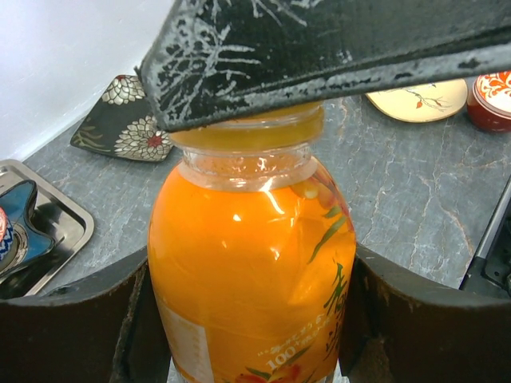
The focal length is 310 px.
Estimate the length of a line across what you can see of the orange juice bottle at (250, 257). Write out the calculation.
Physical span ≈ 5.9 cm
Opposite edges: (152, 279), (355, 234)
Span in the image = sqrt((355 - 152)^2 + (279 - 234)^2) = 208 px
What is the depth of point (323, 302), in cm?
7.4
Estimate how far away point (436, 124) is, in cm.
57.0
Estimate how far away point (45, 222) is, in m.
0.499
